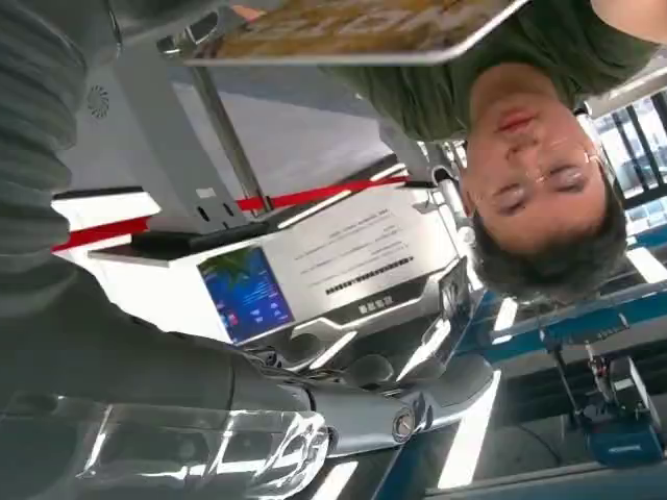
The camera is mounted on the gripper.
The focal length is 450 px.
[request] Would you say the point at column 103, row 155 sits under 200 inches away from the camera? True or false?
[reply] True
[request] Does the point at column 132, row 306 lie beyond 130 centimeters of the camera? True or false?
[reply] True
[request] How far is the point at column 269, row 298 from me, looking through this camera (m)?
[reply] 6.348
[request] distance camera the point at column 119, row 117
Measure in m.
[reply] 1.286
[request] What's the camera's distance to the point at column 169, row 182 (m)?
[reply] 1.249
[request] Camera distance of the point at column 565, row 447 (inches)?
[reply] 97.9
